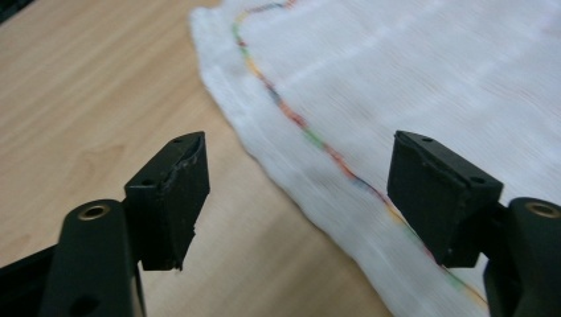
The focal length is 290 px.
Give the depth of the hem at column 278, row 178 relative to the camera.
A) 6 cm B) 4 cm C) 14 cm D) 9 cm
C

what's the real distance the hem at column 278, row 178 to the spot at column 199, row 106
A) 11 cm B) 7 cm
B

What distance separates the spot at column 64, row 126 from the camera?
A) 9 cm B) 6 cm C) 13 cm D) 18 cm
D

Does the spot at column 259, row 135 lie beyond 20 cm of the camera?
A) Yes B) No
B

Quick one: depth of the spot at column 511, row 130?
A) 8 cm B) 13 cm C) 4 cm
B

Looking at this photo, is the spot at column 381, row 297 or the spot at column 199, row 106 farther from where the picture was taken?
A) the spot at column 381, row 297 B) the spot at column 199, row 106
B

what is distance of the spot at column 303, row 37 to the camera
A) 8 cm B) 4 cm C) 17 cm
C

